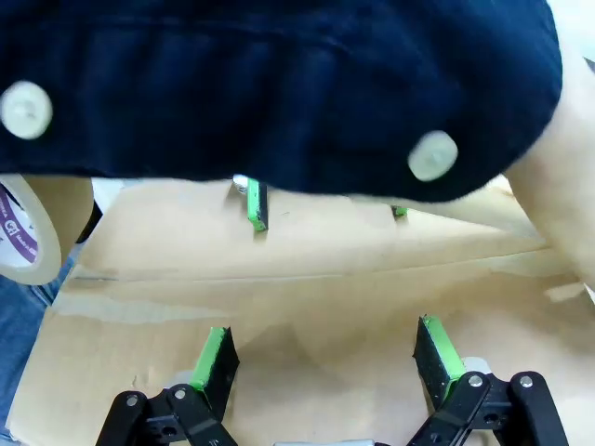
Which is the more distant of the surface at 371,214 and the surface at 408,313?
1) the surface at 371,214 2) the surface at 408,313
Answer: 1)
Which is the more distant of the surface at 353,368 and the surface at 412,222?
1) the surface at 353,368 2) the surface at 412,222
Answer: 2)
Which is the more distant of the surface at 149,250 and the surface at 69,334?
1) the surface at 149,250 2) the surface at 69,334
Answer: 1)
